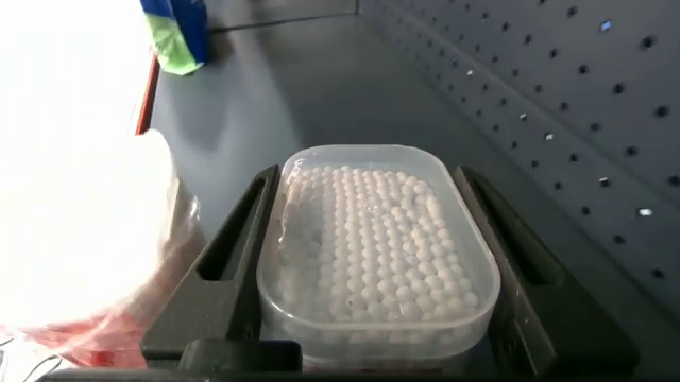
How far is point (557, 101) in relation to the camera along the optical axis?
239mm

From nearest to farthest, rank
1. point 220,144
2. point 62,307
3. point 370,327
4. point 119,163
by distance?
1. point 370,327
2. point 62,307
3. point 119,163
4. point 220,144

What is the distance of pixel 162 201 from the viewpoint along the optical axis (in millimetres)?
157

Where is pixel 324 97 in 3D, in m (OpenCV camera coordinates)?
(-0.017, -0.102, 0.385)

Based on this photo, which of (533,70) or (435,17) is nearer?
(533,70)

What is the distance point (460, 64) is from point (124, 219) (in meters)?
0.31

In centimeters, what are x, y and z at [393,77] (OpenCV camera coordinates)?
(6.3, -13.2, 41.1)

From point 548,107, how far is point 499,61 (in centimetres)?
6.2

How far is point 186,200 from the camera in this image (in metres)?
0.17

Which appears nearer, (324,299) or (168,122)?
(324,299)

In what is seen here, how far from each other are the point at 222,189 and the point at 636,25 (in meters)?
0.28

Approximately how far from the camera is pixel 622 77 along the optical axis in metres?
0.20

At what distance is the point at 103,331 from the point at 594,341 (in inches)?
5.94

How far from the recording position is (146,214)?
0.15m

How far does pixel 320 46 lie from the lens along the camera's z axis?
0.48 meters

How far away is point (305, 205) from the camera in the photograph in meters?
0.12

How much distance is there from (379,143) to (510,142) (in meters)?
0.11

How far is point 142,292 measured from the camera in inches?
5.11

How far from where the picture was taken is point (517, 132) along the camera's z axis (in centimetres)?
27.7

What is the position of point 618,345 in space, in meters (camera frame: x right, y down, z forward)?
(0.057, 0.032, 0.071)

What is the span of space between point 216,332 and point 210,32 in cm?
54.0

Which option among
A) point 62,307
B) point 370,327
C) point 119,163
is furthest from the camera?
point 119,163

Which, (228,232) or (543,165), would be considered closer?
(228,232)
